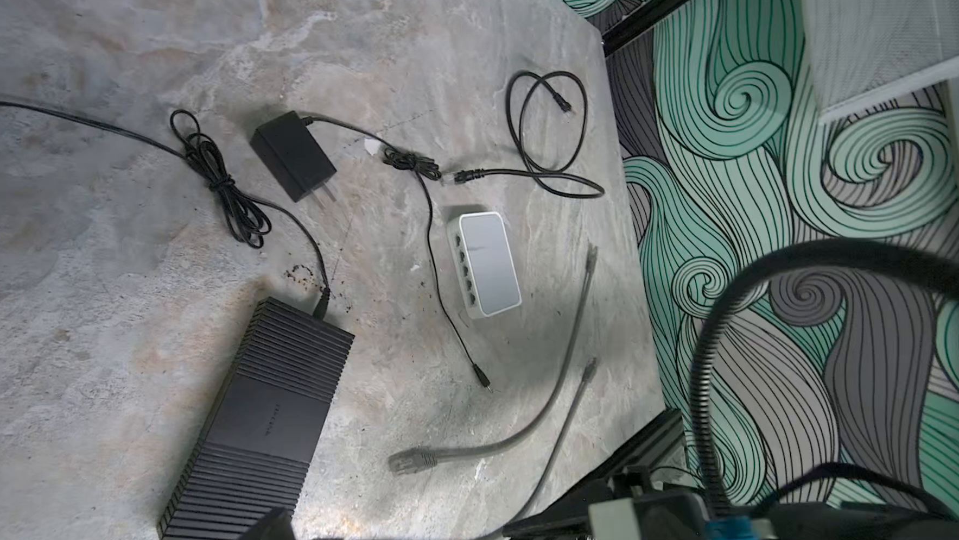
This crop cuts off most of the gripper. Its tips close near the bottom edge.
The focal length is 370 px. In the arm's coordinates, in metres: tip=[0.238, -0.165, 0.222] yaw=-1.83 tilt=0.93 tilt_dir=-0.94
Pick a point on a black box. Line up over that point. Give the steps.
Black box: at (285, 144)
Where the gripper would land: (272, 450)
Error right in the image: about -0.012 m, ignoring height (the point only appears right of the landing spot because of the viewpoint)
Error up in the image: about 0.198 m
Image right, in the arm's axes = (cos(yaw), sin(yaw)) = (cos(-1.83), sin(-1.83)) = (-0.256, -0.967)
Image up, in the arm's axes = (-sin(yaw), cos(yaw)) = (0.967, -0.256)
Move = error right * image right + error up * image up = -0.012 * (-0.256, -0.967) + 0.198 * (0.967, -0.256) = (0.195, -0.039) m
Target = tip + move = (0.238, -0.165) + (0.195, -0.039) = (0.433, -0.204) m
Length of the move = sqrt(0.195^2 + (-0.039)^2) = 0.199 m
Lined up already (within 0.02 m)? 0.199 >= 0.02, so no
